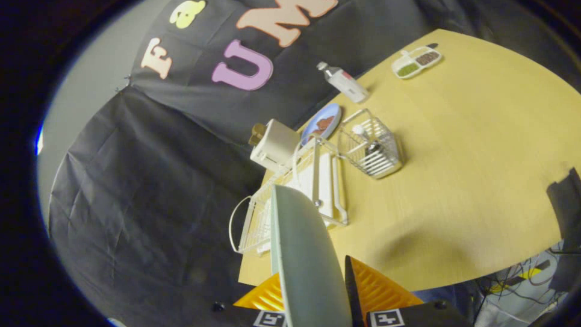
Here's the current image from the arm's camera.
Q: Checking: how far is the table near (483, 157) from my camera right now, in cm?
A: 18.9 cm
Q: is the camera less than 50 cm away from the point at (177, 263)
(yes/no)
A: no
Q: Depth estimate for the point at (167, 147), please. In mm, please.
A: 984 mm
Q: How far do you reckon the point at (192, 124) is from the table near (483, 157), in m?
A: 1.366 m
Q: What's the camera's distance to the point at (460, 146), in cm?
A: 23.2 cm
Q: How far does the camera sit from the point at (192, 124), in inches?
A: 45.4 in
